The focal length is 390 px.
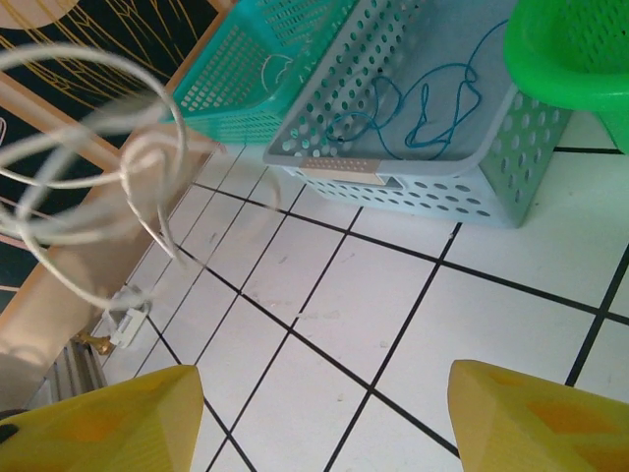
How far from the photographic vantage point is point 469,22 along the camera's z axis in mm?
382

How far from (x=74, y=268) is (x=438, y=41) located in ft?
2.129

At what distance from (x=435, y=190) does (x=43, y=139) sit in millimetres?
619

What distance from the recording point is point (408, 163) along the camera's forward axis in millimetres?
219

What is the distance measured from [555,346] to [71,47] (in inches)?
28.44

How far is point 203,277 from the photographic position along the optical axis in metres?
0.479

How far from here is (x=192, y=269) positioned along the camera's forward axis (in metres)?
0.509

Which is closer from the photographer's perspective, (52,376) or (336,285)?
(336,285)

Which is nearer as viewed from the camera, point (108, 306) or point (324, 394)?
point (324, 394)

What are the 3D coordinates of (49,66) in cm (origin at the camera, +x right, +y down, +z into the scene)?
(-39.9, -26.2, 57.9)

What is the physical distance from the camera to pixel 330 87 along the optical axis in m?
0.372

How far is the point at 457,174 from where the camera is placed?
0.636 feet

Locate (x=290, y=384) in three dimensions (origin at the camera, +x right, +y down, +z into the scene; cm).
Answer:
(-1.9, 11.5, 30.8)

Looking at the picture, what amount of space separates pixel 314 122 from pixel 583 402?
13.14 inches

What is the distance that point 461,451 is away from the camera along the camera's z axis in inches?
3.43

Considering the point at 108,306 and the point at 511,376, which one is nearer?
the point at 511,376

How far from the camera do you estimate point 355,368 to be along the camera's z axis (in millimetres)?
276
